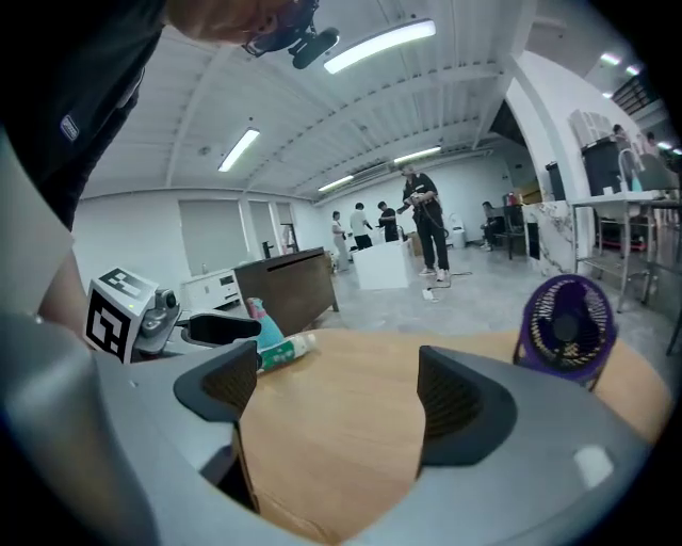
The camera is separated from the spot at (455, 169) by 3.56 metres.
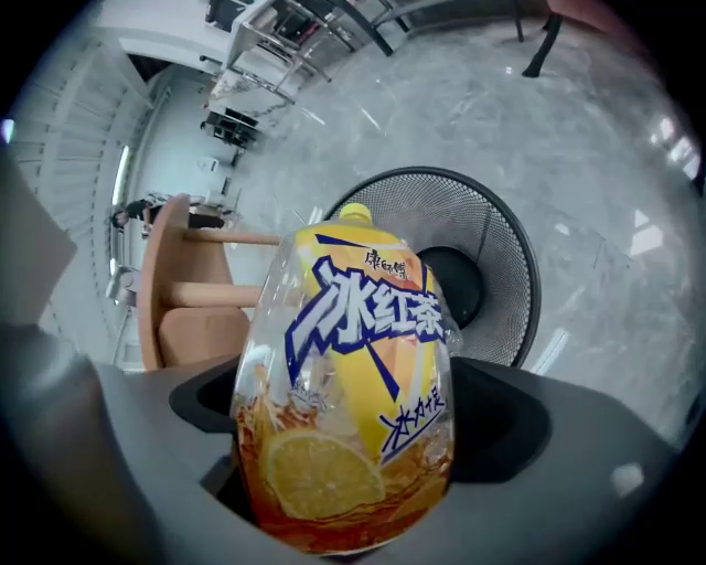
The camera is separated from the spot at (331, 136) by 0.66 metres.
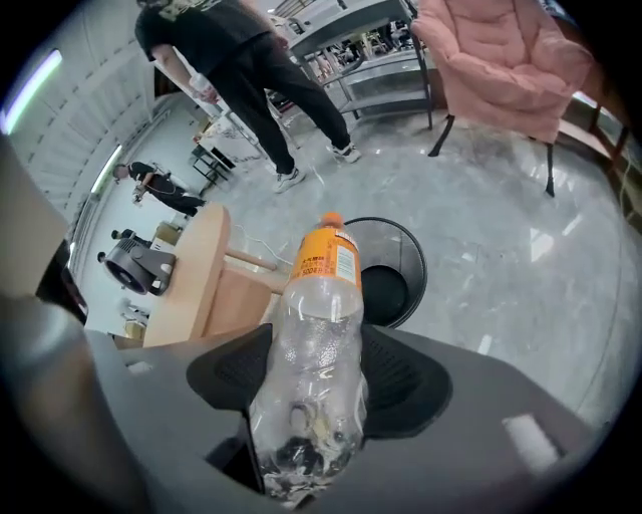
The camera is separated from the spot at (432, 174) by 0.55 metres.
